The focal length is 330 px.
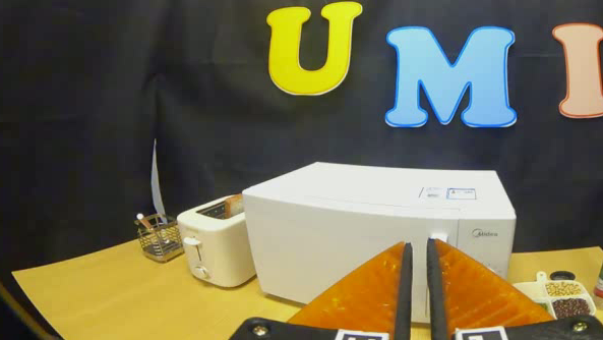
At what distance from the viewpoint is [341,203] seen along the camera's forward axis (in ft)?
1.48

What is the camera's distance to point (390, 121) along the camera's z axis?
2.676 ft

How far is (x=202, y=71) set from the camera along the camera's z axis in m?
1.05

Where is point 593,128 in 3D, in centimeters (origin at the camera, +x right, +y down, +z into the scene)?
(70.1, -8.7, 57.9)

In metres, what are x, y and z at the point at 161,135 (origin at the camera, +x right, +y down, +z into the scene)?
(-0.516, -0.109, 1.129)

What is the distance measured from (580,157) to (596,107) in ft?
0.52

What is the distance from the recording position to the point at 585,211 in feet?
2.00

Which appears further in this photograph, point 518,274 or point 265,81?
point 265,81

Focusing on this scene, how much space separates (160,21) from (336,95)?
744mm

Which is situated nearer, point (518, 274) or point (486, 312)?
point (486, 312)

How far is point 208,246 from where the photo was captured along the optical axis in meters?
0.56

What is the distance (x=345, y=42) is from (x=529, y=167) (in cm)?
62.7

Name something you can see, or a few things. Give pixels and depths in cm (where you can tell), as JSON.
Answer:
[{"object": "white toaster", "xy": [215, 243], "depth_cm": 55.8}, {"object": "white microwave", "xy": [360, 224], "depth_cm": 42.6}, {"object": "small white divided dish", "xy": [555, 290], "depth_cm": 43.4}, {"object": "wooden table", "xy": [116, 322]}]

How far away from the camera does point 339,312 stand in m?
0.10

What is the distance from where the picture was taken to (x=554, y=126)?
2.064 ft

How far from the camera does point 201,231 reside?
557mm

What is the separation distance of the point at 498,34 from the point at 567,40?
195 millimetres

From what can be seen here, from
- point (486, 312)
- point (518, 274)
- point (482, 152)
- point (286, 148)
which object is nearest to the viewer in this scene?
point (486, 312)
